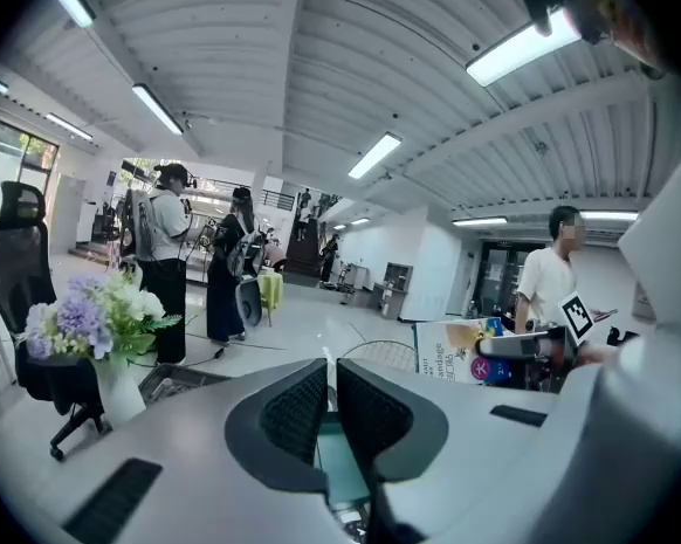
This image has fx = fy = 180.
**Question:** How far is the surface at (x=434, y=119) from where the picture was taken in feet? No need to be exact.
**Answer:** 5

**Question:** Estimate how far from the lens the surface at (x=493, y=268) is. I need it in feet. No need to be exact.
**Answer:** 14

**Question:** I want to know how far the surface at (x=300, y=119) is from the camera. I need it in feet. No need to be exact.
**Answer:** 6

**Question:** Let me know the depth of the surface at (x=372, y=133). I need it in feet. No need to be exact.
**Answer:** 7

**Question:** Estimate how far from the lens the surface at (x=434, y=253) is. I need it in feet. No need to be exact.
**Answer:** 13

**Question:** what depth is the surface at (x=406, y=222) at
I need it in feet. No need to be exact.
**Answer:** 14

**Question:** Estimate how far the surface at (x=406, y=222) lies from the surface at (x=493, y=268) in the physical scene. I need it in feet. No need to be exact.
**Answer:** 10

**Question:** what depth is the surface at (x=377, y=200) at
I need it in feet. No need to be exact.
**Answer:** 13

